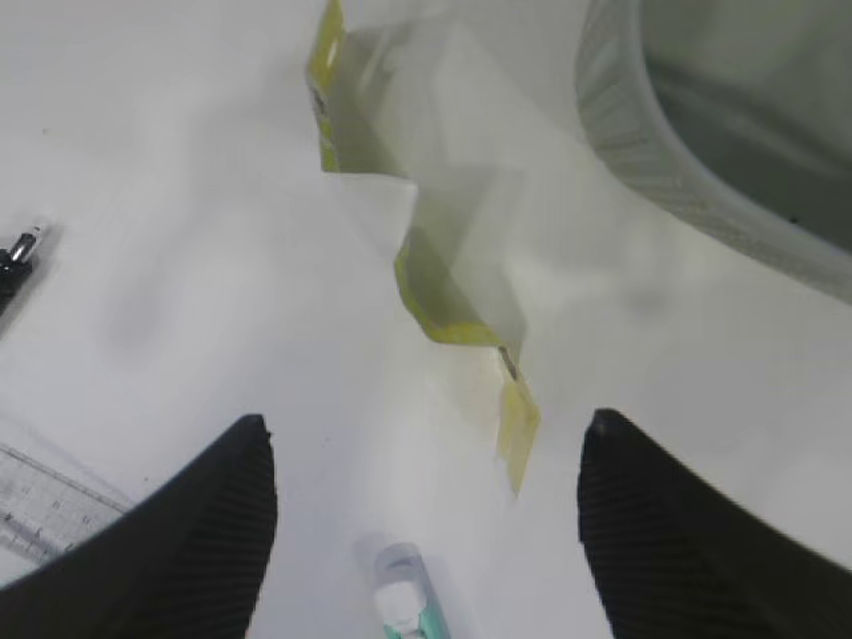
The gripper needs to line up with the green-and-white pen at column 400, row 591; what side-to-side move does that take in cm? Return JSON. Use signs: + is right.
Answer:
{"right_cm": -0.6}
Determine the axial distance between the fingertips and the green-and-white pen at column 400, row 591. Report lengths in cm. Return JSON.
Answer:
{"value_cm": 4.5}
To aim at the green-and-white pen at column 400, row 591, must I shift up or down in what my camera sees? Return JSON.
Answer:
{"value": "down"}
